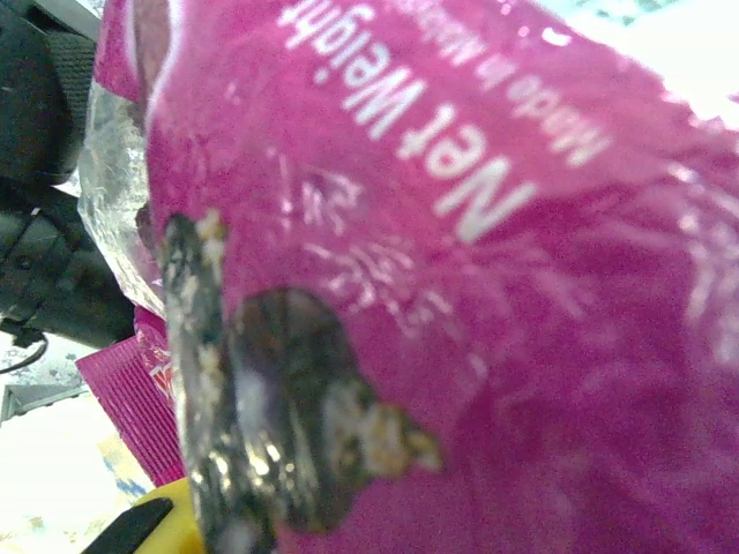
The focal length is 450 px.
the point at (204, 95) depth value	7 cm
deeper object, the point at (110, 103) vs the point at (61, 119)	the point at (61, 119)
distance from camera to the point at (36, 89)	15 cm
depth at the point at (30, 398)	58 cm
